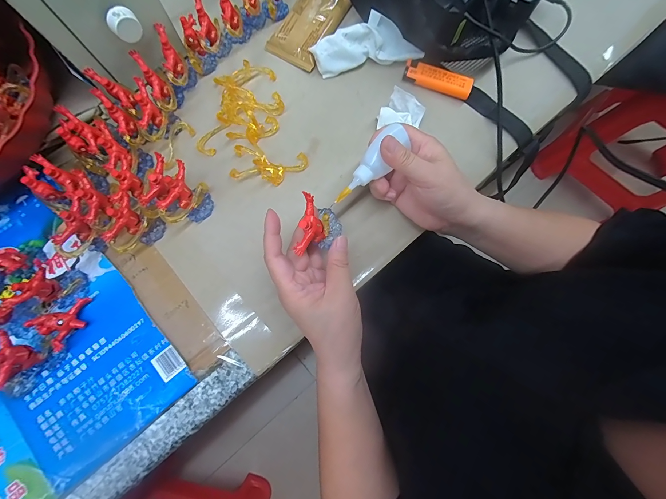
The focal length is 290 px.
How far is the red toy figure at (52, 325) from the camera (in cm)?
27.2
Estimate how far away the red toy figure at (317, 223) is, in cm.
24.7
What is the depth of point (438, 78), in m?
0.327
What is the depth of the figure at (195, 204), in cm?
28.9
